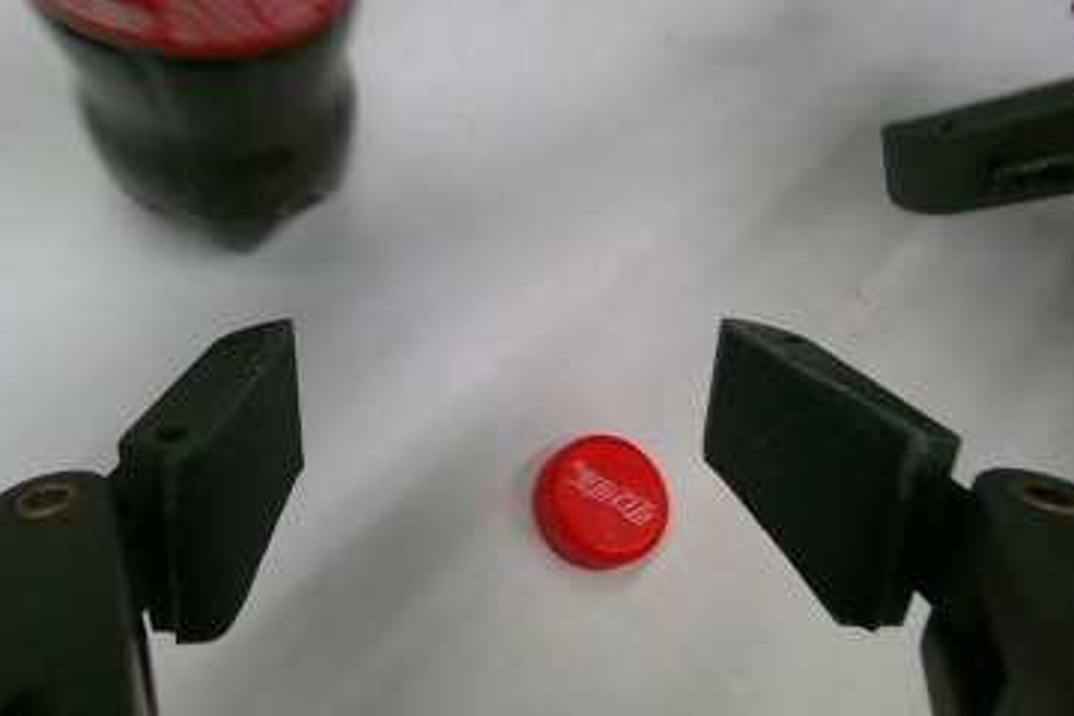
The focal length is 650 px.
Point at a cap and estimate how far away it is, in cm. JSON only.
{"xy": [601, 502], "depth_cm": 14.9}
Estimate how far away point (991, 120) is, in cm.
13.0
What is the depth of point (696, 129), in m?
0.215
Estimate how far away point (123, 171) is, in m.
0.144
